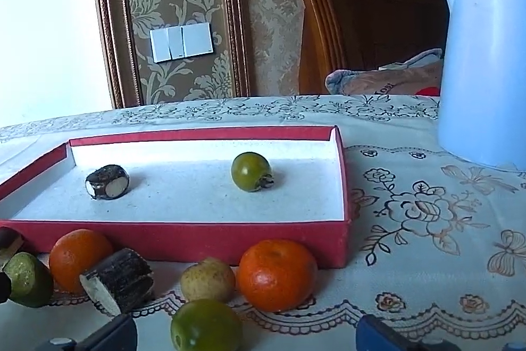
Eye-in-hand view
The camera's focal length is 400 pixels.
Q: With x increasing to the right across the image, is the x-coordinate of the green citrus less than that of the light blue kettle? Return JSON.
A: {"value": "yes"}
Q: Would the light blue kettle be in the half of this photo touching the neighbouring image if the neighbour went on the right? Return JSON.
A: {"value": "yes"}
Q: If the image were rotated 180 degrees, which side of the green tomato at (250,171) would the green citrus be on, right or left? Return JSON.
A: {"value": "right"}
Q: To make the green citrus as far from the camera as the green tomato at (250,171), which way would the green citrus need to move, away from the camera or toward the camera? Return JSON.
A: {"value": "away from the camera"}
